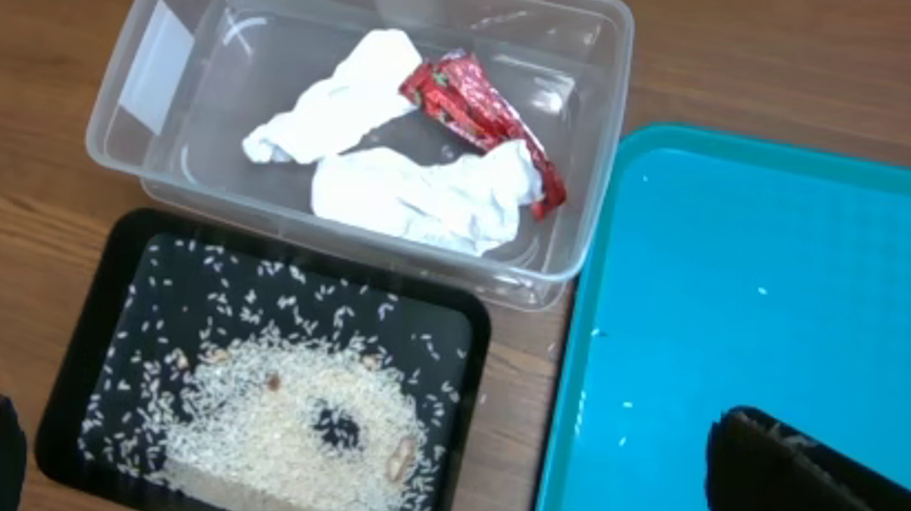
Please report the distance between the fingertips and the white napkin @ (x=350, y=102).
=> The gap is 43 cm.
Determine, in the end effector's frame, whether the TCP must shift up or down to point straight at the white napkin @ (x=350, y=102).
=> Move down.
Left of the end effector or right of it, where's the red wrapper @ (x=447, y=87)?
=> I'm going with right.
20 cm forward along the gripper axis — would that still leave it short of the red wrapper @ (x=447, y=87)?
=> Yes.
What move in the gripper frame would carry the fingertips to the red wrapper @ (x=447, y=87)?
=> The gripper should go 5 cm to the right, 9 cm down and 42 cm forward.
